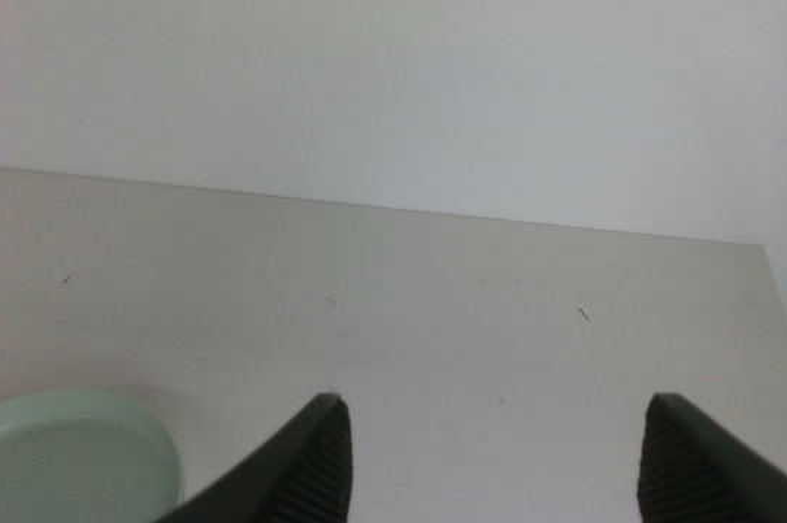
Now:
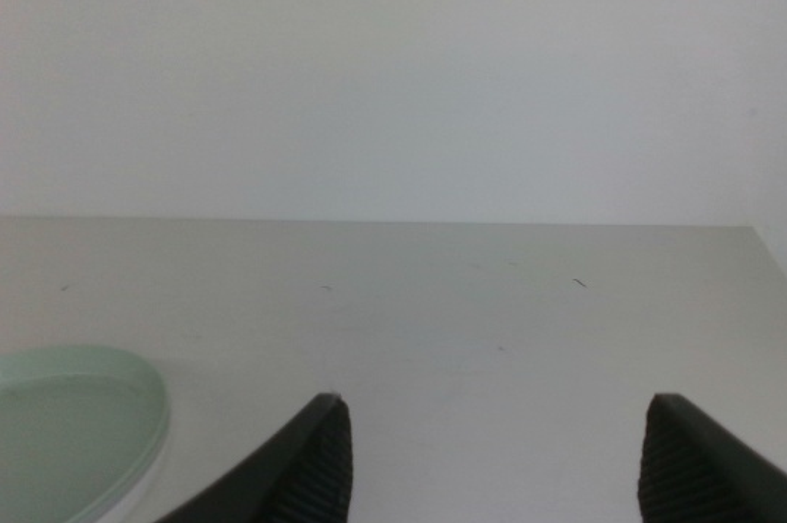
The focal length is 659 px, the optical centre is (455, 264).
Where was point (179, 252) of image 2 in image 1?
[177, 238]
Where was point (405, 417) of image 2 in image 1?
[405, 488]
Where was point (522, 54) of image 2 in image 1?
[547, 61]
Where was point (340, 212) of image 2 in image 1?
[343, 194]
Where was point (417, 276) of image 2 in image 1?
[421, 293]
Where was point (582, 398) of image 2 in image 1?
[575, 475]
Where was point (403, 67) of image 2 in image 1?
[416, 63]
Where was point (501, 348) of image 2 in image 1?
[500, 401]
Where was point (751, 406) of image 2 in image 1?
hidden
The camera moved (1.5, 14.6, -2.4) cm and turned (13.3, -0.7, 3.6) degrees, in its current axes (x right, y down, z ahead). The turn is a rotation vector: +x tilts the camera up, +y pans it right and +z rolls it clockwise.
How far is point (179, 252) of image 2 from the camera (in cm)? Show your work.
Match in image 1: (177, 238)
Lens distortion: small
Corrected for the turn = (177, 238) rotated by (-13.3, 0.7, -3.6) degrees = (184, 410)
Disparity in y = 410 - 252 = 158 px
Pixels from centre = 410 - 264 = 146 px
Depth = (focal length * move down - pixels from centre * move ahead) / disparity = (659 * 14.6 - 146 * (-2.4)) / 158 = (9621.4 - (-350.4)) / 158 = 9971.8 / 158 = 63.1 cm
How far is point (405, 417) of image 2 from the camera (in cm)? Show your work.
Match in image 1: (405, 488)
Lens distortion: small
Corrected for the turn = (405, 488) rotated by (-13.3, 0.7, -3.6) degrees = (429, 680)
Disparity in y = 680 - 417 = 263 px
Pixels from centre = 680 - 264 = 416 px
Depth = (focal length * move down - pixels from centre * move ahead) / disparity = (659 * 14.6 - 416 * (-2.4)) / 263 = (9621.4 - (-998.4)) / 263 = 10619.8 / 263 = 40.4 cm
